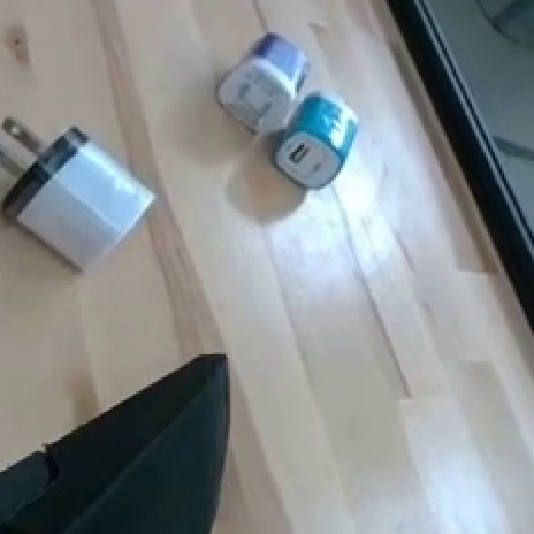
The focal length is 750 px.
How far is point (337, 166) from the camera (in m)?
0.341
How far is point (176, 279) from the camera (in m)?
0.273
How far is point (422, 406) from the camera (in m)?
0.335
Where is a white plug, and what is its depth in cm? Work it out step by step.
Position in the image: (79, 192)
Edge pixels: (25, 226), (94, 145)
Apparent span = sqrt((94 - 25)**2 + (226 - 145)**2) = 106 px
Physical span ~ 3.3 cm
Distance = focal length * physical span / apparent span = 750 * 3.3 / 106 = 23.3 cm
